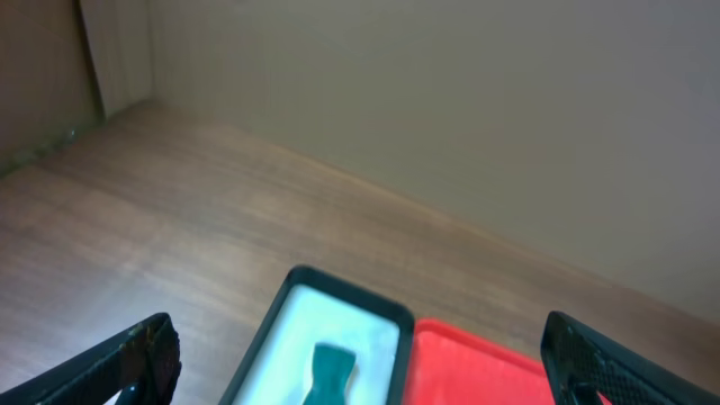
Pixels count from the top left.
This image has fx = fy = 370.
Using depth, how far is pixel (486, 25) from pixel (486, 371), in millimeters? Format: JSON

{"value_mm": 502}

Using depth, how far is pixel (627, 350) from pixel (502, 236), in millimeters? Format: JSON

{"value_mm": 722}

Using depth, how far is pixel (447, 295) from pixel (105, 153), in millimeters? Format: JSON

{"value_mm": 623}

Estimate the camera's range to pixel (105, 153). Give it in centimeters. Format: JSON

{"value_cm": 61.3}

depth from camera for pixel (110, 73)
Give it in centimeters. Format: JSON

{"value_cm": 66.6}

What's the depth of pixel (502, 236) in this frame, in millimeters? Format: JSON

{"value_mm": 752}

